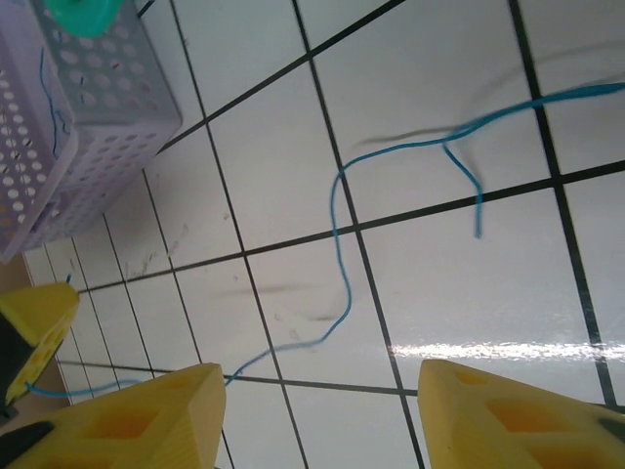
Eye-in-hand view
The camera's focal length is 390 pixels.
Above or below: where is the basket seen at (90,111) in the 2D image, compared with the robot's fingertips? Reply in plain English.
The basket seen at (90,111) appears above the robot's fingertips in the 2D image.

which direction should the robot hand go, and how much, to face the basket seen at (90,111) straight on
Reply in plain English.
The move is 139 mm left and 37 mm up.

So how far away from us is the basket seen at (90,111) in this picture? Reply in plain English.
The basket seen at (90,111) sits about 234 mm away.

